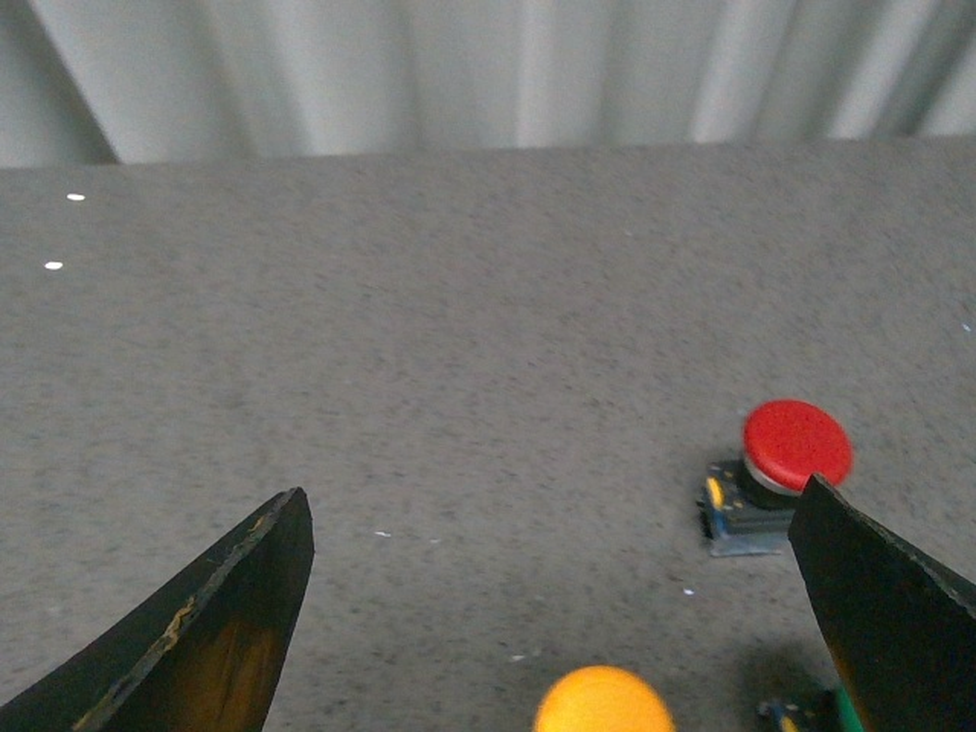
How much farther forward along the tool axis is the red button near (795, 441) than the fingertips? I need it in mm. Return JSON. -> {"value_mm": 100}
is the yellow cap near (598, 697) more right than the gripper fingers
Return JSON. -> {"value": true}
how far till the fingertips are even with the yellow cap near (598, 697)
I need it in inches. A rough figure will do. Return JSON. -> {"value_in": 1}
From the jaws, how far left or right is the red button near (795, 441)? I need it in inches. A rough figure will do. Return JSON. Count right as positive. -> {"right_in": 4}
